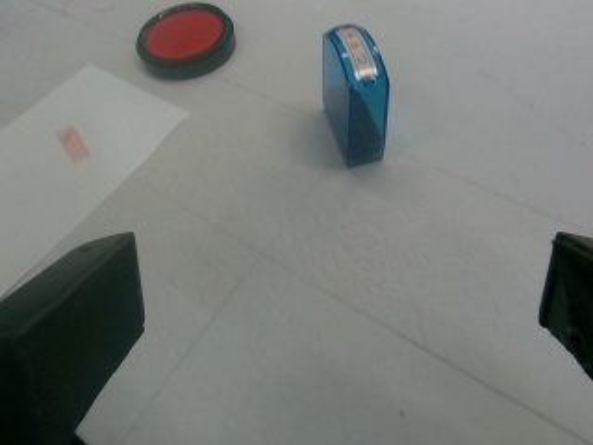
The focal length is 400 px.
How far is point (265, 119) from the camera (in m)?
0.249
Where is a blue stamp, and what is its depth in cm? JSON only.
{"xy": [356, 91], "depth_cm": 18.1}
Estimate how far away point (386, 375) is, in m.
0.168
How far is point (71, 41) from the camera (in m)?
0.309
